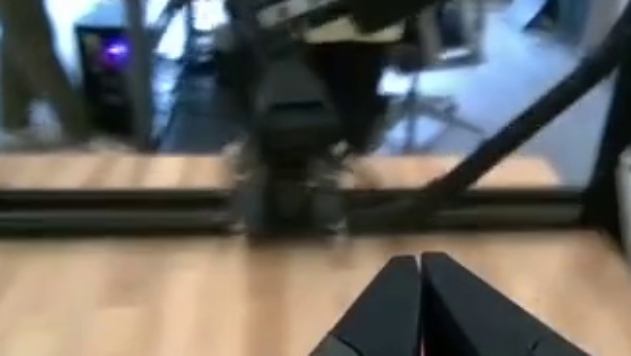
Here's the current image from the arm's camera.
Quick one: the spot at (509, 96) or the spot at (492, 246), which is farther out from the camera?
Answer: The spot at (509, 96)
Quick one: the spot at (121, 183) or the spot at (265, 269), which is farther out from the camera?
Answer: The spot at (121, 183)
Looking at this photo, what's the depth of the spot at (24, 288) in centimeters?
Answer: ~63 centimeters
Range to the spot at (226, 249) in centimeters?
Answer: ~71 centimeters
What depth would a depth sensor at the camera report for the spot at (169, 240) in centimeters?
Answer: ~72 centimeters
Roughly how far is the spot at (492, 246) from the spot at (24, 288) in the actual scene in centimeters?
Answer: ~50 centimeters
